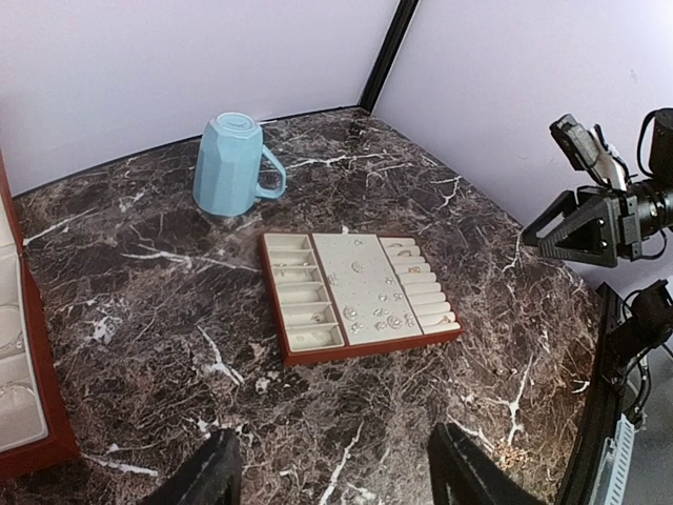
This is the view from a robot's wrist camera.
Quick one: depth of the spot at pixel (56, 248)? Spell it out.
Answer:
Thirteen inches
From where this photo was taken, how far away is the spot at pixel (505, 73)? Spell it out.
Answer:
Twenty-five inches
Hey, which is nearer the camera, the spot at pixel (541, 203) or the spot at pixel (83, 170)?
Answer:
The spot at pixel (83, 170)
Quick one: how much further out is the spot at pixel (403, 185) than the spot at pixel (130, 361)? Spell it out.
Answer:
Thirteen inches
